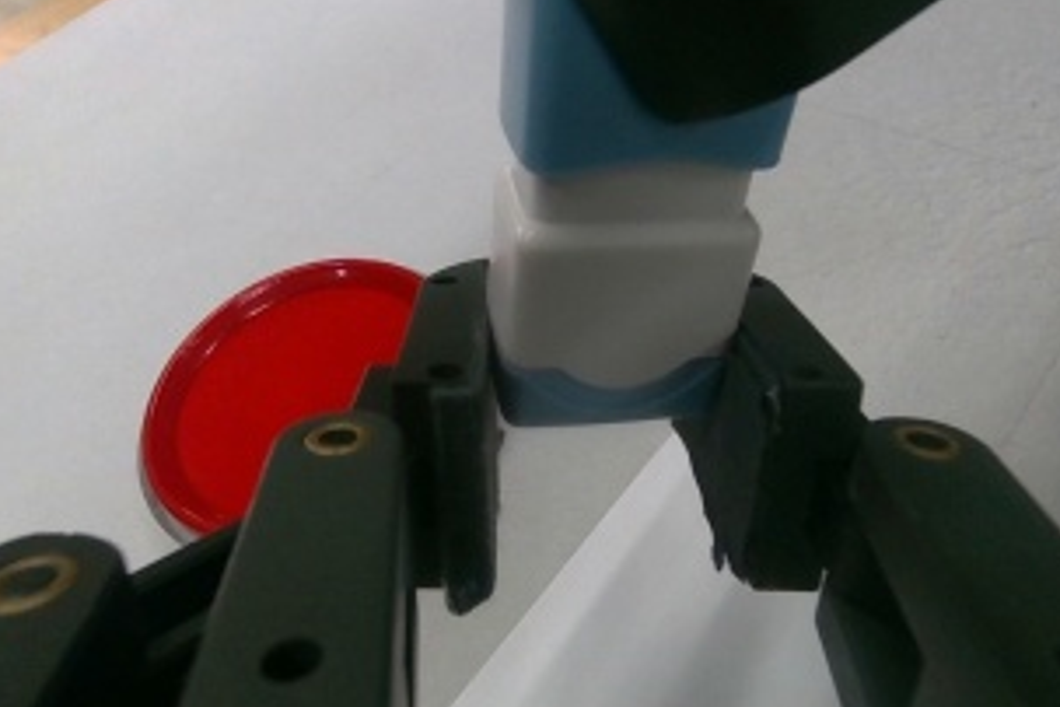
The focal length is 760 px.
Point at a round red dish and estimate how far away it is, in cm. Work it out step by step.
Location: (264, 372)
Edges: (147, 493), (377, 262)
Apparent size = sqrt((377 - 147)**2 + (493 - 262)**2) = 326 px
Real size ~ 7.2 cm
Depth = focal length * real size / apparent size = 760 * 7.2 / 326 = 16.8 cm
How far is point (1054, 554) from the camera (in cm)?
6.1
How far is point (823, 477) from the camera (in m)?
0.08
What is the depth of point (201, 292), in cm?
21.4
